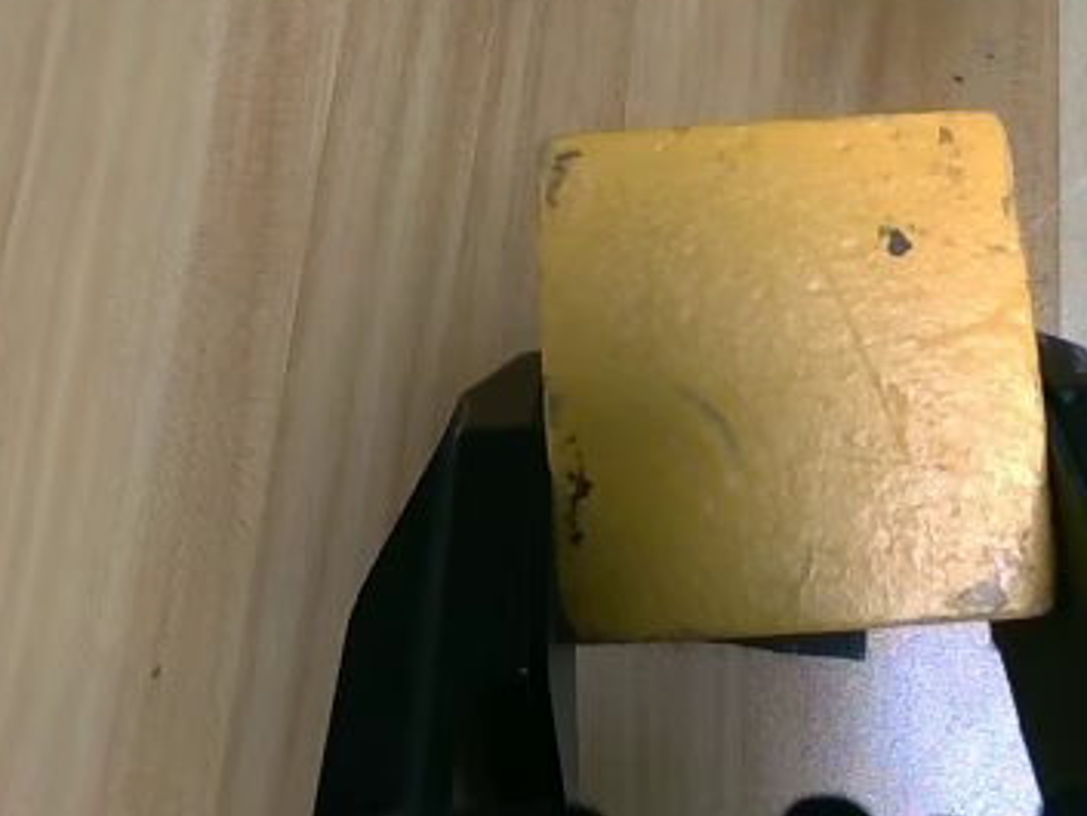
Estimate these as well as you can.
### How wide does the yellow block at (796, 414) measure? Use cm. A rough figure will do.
4 cm.

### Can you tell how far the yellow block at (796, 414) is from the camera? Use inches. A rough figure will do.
4 in.

